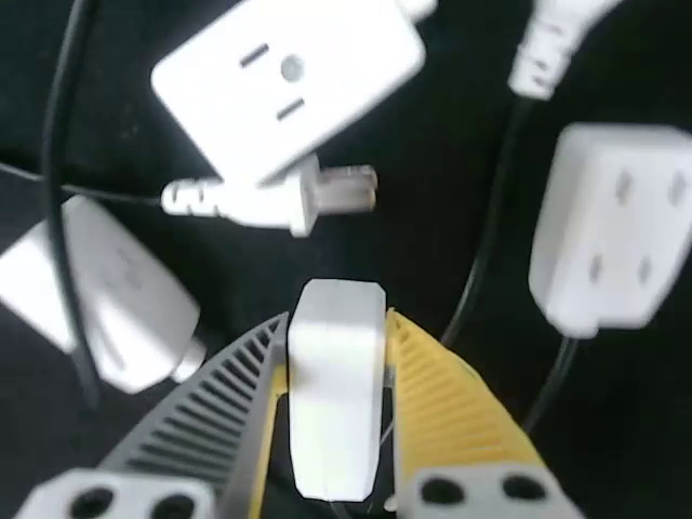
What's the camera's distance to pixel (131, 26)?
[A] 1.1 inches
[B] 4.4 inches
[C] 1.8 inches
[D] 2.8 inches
B

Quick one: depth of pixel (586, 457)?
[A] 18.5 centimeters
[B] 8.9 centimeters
A

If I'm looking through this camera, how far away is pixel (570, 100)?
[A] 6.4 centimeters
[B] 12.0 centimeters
B

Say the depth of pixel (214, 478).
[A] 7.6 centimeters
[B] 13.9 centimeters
A

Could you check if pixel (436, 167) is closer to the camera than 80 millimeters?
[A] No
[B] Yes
A

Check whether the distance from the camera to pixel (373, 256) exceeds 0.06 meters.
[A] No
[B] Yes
B

